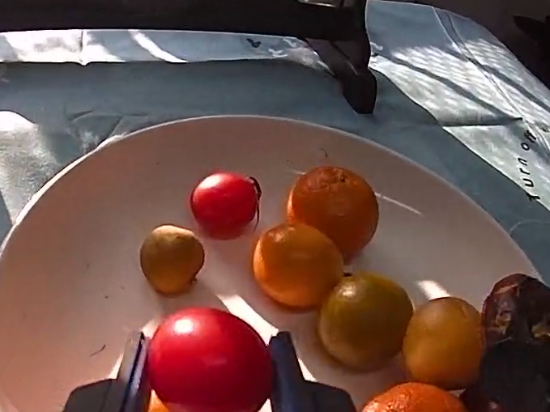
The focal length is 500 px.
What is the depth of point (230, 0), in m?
0.367
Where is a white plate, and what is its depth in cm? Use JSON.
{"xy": [66, 298], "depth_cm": 19.6}
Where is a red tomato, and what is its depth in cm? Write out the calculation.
Position in the image: (209, 363)
Endpoints: (168, 407), (249, 326)
Span in pixels = sqrt((249 - 168)**2 + (407 - 326)**2) = 115 px
Physical span ~ 2.6 cm
Distance = focal length * physical span / span in pixels = 500 * 2.6 / 115 = 11.3 cm
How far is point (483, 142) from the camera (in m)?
0.353
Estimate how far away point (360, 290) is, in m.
0.186
